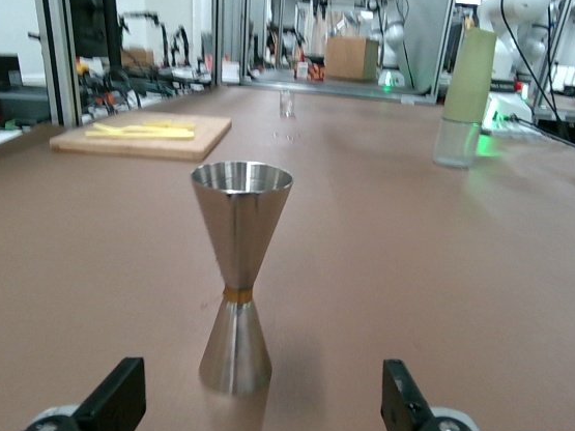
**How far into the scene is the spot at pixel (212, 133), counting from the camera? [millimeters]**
That's 759 millimeters.

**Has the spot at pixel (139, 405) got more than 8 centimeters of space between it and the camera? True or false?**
true

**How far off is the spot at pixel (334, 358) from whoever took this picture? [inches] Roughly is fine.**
Depth: 10 inches.

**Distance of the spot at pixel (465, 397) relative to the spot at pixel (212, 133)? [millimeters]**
My estimate is 642 millimeters.

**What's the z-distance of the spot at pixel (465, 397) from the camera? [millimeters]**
That's 223 millimeters.

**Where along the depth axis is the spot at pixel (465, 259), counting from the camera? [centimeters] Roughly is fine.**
It's about 39 centimeters away.

